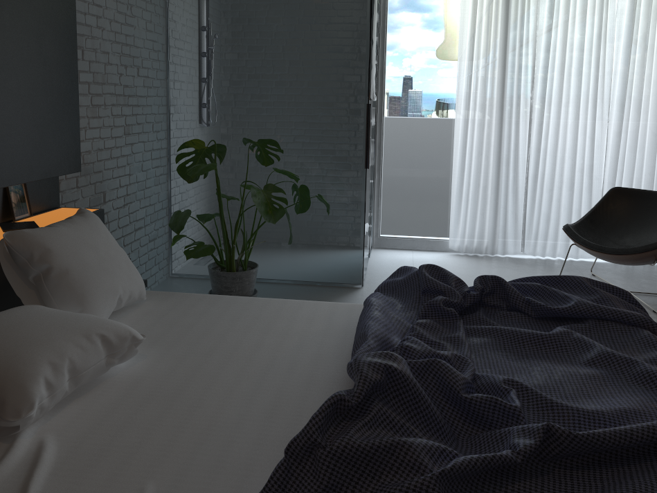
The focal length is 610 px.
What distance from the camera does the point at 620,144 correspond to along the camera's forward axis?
4982 millimetres

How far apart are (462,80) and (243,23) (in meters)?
1.96

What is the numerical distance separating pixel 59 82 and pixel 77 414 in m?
1.50

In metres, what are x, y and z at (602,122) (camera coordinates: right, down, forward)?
(2.23, -1.00, 4.93)

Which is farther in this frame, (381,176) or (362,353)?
(381,176)

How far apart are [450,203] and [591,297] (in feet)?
10.5

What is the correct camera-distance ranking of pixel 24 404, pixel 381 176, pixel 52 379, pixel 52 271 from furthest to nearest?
1. pixel 381 176
2. pixel 52 271
3. pixel 52 379
4. pixel 24 404

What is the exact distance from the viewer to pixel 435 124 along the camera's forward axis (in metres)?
5.21

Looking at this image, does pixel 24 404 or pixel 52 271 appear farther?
pixel 52 271

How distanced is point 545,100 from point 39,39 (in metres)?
3.96

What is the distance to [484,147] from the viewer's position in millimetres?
5108

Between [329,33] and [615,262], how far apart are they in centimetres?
243

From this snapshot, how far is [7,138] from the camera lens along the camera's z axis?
2.22 metres

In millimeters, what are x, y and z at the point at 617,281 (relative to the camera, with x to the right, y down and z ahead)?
(2142, 254, 4615)

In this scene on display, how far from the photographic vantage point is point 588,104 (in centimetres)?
490

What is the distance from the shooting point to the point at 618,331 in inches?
77.6

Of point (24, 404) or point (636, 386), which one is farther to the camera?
point (636, 386)

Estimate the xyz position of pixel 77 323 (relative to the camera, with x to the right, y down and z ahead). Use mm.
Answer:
(-740, 226, 1829)

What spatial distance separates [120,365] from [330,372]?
66 cm

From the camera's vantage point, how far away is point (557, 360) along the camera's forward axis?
6.09ft

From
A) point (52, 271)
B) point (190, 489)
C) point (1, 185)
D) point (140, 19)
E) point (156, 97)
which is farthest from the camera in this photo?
point (156, 97)

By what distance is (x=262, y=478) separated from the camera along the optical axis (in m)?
1.42

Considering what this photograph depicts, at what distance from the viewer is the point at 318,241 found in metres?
4.28
